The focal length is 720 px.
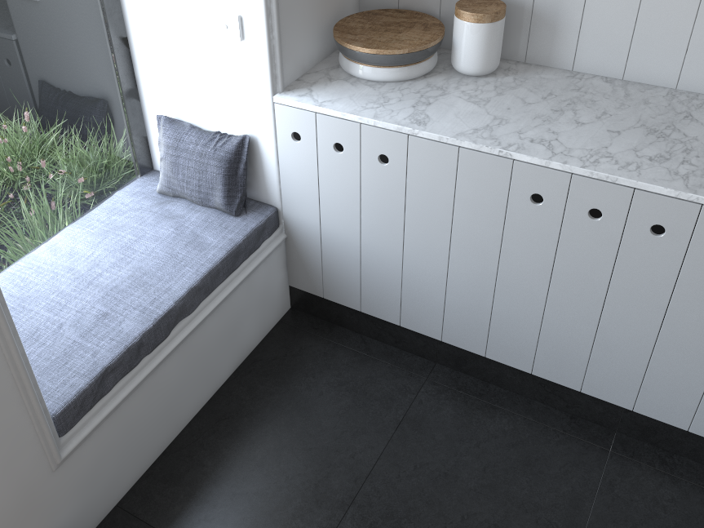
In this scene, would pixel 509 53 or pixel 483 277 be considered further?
pixel 509 53

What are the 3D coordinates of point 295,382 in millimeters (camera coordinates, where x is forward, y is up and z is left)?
(2476, -402, 192)

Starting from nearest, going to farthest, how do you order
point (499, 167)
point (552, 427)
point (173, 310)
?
point (499, 167) → point (173, 310) → point (552, 427)

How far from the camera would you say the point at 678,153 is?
74.9 inches

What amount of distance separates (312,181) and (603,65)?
97cm

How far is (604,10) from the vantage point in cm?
215

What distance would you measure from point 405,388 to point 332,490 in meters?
0.46

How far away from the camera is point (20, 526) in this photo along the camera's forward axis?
1774 mm

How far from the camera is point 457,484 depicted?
85.5 inches

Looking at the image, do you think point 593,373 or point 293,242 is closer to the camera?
point 593,373

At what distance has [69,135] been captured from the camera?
7.50 feet

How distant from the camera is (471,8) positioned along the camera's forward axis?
2166 mm

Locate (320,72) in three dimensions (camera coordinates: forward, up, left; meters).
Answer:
(2.33, 0.63, 0.11)

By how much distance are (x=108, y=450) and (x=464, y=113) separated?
138cm

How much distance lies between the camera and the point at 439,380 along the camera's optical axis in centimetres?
248

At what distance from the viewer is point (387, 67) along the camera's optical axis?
223 centimetres

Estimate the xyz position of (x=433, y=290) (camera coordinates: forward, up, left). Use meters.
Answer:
(2.34, -0.09, -0.26)

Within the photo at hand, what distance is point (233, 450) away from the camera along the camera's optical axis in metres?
2.26

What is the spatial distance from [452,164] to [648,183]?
0.51 m

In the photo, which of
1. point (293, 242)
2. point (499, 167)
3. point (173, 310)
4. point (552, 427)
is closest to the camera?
point (499, 167)

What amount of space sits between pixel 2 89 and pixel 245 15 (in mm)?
735

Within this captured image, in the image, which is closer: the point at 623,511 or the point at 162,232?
the point at 623,511

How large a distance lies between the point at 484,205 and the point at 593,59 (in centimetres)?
63
